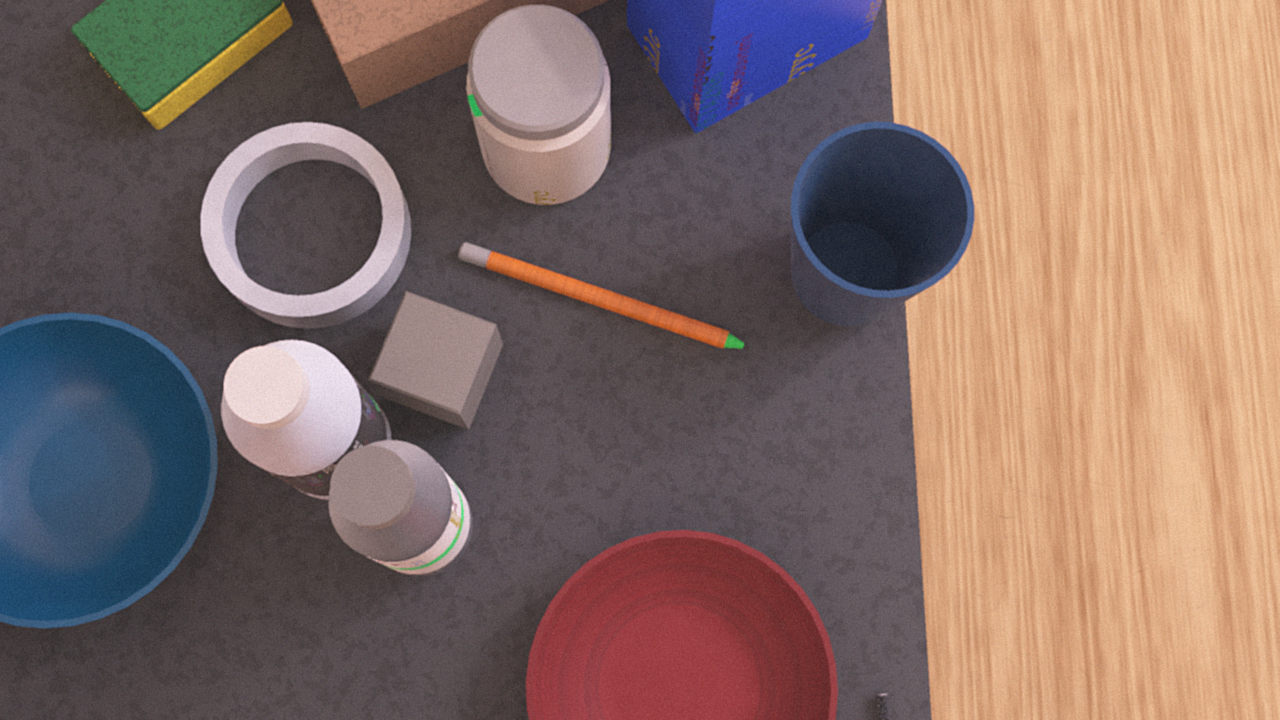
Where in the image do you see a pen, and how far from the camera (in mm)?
[599, 297], 711 mm

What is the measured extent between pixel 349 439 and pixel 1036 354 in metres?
1.006

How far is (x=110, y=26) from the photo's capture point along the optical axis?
2.341 ft

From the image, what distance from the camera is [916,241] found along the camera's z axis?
2.269ft

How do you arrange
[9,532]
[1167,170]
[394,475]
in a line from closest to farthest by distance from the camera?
[394,475]
[9,532]
[1167,170]

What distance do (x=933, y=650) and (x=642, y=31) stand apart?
86.1 centimetres

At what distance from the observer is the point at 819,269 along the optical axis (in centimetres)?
62.0

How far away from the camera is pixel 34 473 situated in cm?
69.4

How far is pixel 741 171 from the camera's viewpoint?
2.410 feet

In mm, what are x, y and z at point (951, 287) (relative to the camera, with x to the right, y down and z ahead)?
(313, -73, 1488)

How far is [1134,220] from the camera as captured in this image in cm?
150.6

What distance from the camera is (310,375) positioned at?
584 mm

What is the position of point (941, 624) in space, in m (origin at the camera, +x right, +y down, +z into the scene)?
(0.289, 0.254, 1.418)

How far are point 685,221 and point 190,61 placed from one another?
250 mm

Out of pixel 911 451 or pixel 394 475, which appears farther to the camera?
pixel 911 451

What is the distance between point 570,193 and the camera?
0.714 meters

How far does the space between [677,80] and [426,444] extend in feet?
0.697
